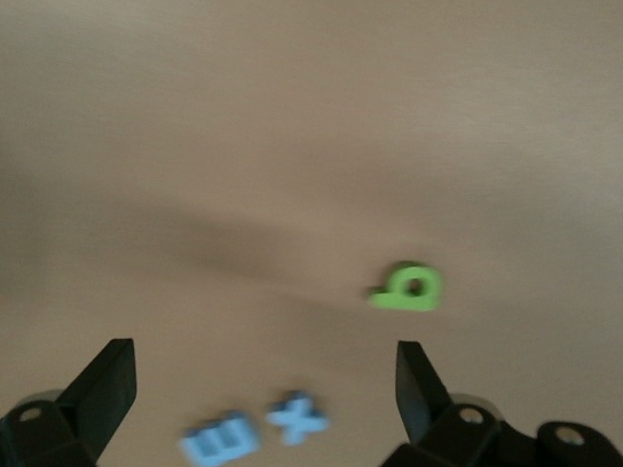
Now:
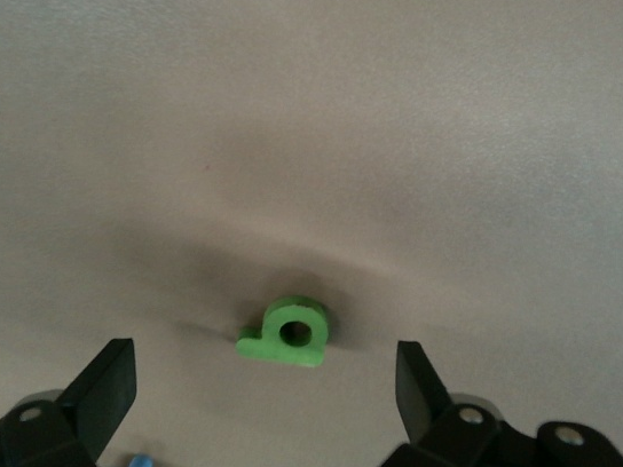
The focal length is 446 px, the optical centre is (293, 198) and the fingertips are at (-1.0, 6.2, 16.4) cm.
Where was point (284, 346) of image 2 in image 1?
[405, 297]
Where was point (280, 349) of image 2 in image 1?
[402, 299]
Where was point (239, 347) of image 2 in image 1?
[370, 300]
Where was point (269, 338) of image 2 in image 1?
[393, 291]
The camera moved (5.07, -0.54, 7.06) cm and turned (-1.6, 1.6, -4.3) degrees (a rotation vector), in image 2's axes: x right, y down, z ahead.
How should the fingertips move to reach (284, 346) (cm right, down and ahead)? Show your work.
In image 1: (405, 297)
Lens distortion: small
Without the rotation = (405, 297) rotated by (1.6, -1.6, 4.3) degrees = (384, 291)
Shift in x = 384 − 284 = 100 px
Pixels from centre = 384 − 293 = 91 px
Depth = (focal length × move right − pixels from centre × move ahead) ÷ shift = (446 × 5.07 − 91 × 7.06) ÷ 100 = (2261.22 − 642.46) ÷ 100 = 1618.76 ÷ 100 = 16.2 cm
Right of the camera = (x − centre x) × depth ÷ focal length = (284 − 293) × 16.2 ÷ 446 = -0.3 cm
Down from the camera = (y − centre y) × depth ÷ focal length = (346 − 198) × 16.2 ÷ 446 = 5.4 cm
Offset = (right, down, depth) − fingertips = (-0.3, 5.4, 16.2) − (-1.0, 6.2, 16.4) = (0.7, -0.8, -0.2) cm
Would closing now pinch that exact spot? yes
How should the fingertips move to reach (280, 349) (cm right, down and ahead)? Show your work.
In image 1: (402, 299)
Lens distortion: small
Without the rotation = (402, 299) rotated by (1.6, -1.6, 4.3) degrees = (381, 293)
Shift in x = 381 − 280 = 101 px
Pixels from centre = 381 − 293 = 88 px
Depth = (focal length × move right − pixels from centre × move ahead) ÷ shift = (446 × 5.07 − 88 × 7.06) ÷ 101 = (2261.22 − 621.28) ÷ 101 = 1639.94 ÷ 101 = 16.2 cm
Right of the camera = (x − centre x) × depth ÷ focal length = (280 − 293) × 16.2 ÷ 446 = -0.5 cm
Down from the camera = (y − centre y) × depth ÷ focal length = (349 − 198) × 16.2 ÷ 446 = 5.5 cm
Offset = (right, down, depth) − fingertips = (-0.5, 5.5, 16.2) − (-1.0, 6.2, 16.4) = (0.5, -0.7, -0.2) cm
Would closing now pinch that exact spot? yes
